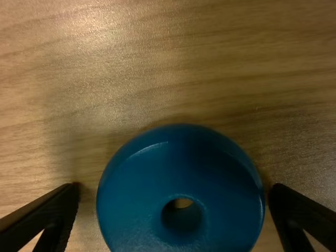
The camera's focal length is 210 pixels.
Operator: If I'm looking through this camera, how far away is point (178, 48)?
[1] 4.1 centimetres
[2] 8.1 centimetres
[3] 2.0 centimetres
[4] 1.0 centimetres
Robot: [2]
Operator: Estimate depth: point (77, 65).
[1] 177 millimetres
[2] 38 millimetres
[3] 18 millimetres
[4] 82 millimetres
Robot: [4]
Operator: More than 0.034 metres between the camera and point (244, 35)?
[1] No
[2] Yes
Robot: [2]
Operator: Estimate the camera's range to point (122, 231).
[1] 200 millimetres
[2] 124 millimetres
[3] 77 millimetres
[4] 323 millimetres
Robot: [3]
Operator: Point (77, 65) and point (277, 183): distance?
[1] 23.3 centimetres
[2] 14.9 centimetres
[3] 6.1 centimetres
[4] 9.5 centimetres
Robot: [4]
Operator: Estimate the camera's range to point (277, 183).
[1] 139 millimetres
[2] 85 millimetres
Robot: [2]
